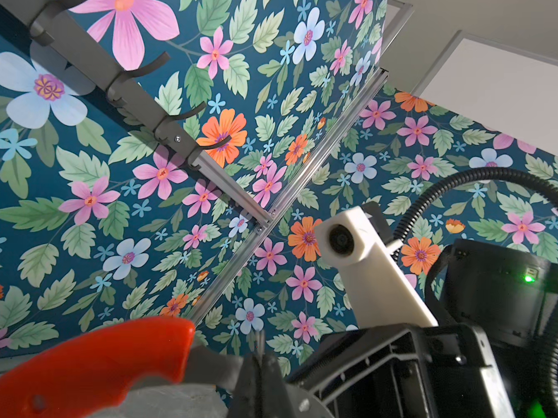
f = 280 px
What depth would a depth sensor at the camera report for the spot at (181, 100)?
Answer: 39.8 centimeters.
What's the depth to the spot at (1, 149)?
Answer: 27.0 centimeters.
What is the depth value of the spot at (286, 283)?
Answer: 77.2 centimeters.
